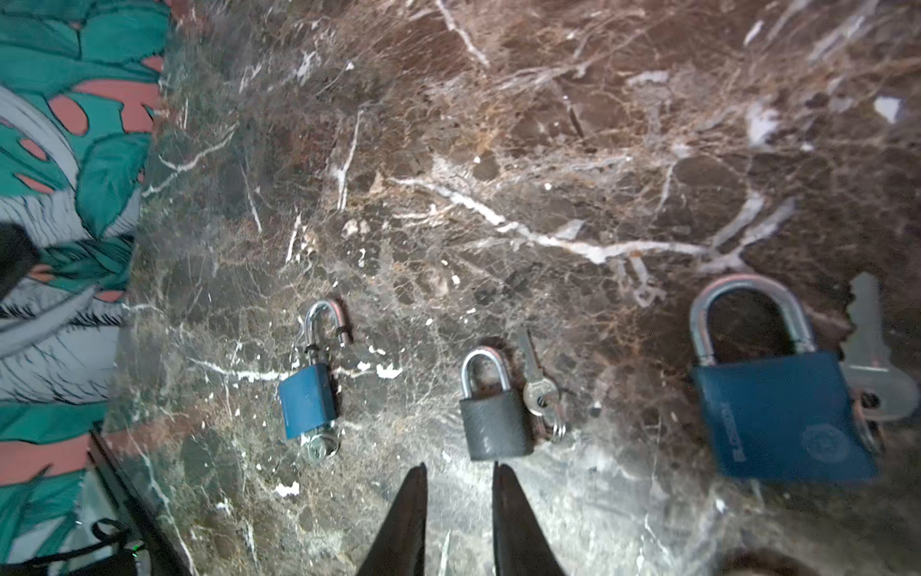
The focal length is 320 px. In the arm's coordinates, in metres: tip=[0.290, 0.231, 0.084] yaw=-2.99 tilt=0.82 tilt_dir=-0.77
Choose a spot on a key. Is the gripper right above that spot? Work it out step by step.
Key: pixel (542, 390)
Spot straight below the gripper: (528, 436)
Gap right in the picture ≈ 0.005 m
Gap up in the picture ≈ 0.018 m
Picture right, in the arm's axes = (cos(yaw), sin(yaw)) = (cos(-2.99), sin(-2.99)) = (-0.989, -0.151)
Picture up, in the arm's axes = (-sin(yaw), cos(yaw)) = (0.151, -0.989)
Move = gap right × picture right + gap up × picture up = 0.005 × (-0.989, -0.151) + 0.018 × (0.151, -0.989) = (-0.002, -0.019) m
New position = tip + move = (0.290, 0.231) + (-0.002, -0.019) = (0.288, 0.212) m
Length of the move = √((-0.002)² + (-0.019)²) = 0.019 m
Lined up (within 0.02 m)? 0.019 < 0.02, so yes
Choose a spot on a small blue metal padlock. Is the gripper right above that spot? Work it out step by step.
Small blue metal padlock: pixel (305, 392)
Spot straight below the gripper: (528, 436)
Gap right in the picture ≈ -0.157 m
Gap up in the picture ≈ 0.010 m
Picture right, in the arm's axes = (cos(yaw), sin(yaw)) = (cos(-2.99), sin(-2.99)) = (-0.989, -0.151)
Picture up, in the arm's axes = (-sin(yaw), cos(yaw)) = (0.151, -0.989)
Move = gap right × picture right + gap up × picture up = -0.157 × (-0.989, -0.151) + 0.010 × (0.151, -0.989) = (0.157, 0.014) m
New position = tip + move = (0.290, 0.231) + (0.157, 0.014) = (0.447, 0.245) m
Length of the move = √(0.157² + 0.014²) = 0.158 m
Lined up (within 0.02 m)? 0.158 ≥ 0.02, so no
